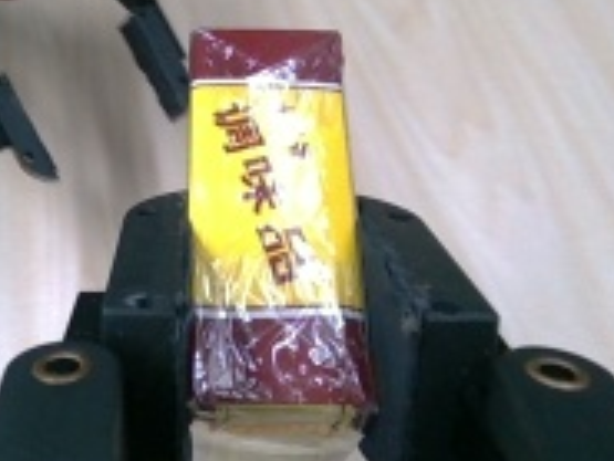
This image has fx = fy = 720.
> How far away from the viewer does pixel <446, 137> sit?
13.2 inches
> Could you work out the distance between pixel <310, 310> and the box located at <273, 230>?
0.4 inches
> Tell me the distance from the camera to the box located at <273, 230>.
3.6 inches
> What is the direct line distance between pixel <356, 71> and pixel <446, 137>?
2.2 inches
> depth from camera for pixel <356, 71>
14.0 inches
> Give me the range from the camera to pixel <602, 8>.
14.7 inches
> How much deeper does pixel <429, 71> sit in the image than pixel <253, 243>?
10.4 inches
